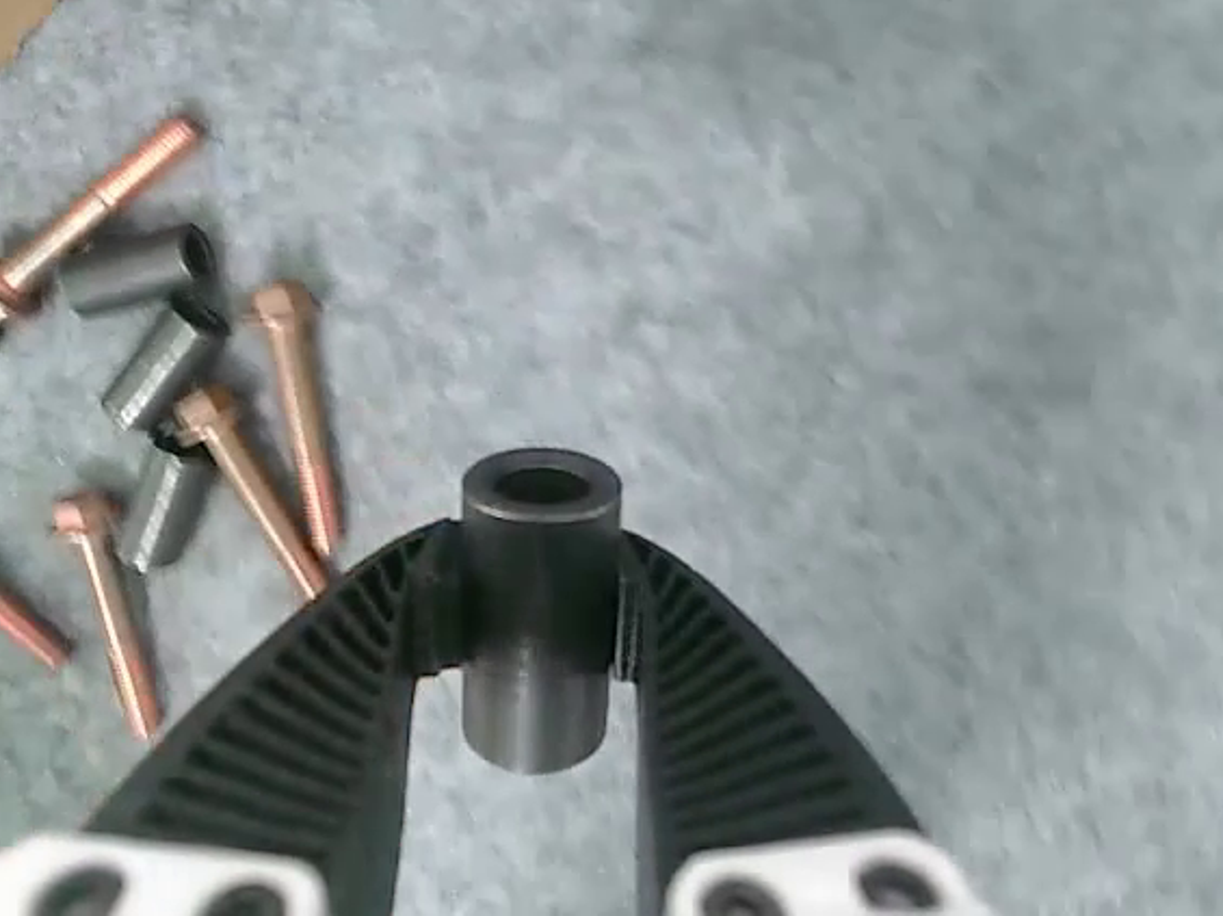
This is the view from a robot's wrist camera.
Estimate the black sleeve's real width, not how big it looks in the image. I need it in centimetres.

1.8 centimetres

At what distance from the camera does the black sleeve appear? I need it in centimetres.

12.1 centimetres

Please, the length of the black sleeve? I need it in centimetres.

4.3 centimetres

